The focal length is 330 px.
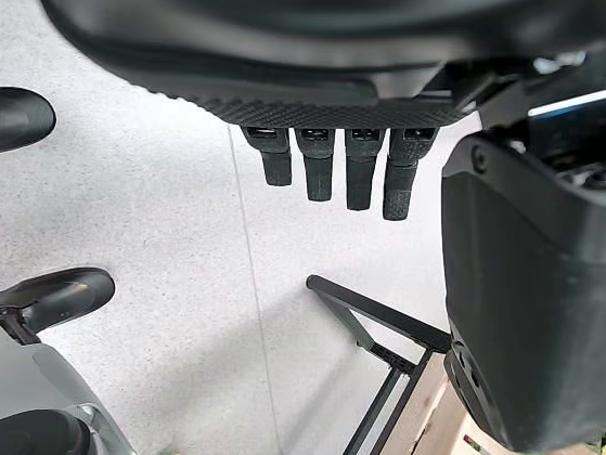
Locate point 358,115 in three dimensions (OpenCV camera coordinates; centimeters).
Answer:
(1.3, -2.5, 7.2)

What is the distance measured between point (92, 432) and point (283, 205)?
18.66 inches

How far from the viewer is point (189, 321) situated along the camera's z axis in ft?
1.901

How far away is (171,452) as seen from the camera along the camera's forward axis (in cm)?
59.5

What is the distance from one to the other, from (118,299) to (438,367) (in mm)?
475

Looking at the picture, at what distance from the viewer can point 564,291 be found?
0.155 feet

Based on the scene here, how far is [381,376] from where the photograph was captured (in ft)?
3.250

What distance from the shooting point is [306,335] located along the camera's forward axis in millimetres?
747

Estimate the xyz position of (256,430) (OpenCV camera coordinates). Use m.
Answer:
(-0.096, 0.428, 0.703)

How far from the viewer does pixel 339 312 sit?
0.779 meters

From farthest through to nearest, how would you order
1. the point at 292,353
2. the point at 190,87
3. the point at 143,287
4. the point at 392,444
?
the point at 292,353 > the point at 143,287 > the point at 392,444 > the point at 190,87

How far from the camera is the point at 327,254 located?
2.455 ft

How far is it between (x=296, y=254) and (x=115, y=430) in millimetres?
474

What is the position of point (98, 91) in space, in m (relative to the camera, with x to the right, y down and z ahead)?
(-0.269, -0.180, 0.461)

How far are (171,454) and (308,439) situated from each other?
13.97 inches

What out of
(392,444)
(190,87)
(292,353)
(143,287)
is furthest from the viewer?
(292,353)

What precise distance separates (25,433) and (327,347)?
0.666 meters

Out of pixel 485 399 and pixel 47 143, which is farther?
pixel 47 143

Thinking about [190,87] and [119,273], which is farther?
[119,273]

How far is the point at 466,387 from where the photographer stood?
0.084 m

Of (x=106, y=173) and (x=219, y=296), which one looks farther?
(x=219, y=296)

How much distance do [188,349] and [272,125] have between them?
1.905 ft

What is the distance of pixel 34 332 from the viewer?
0.428m
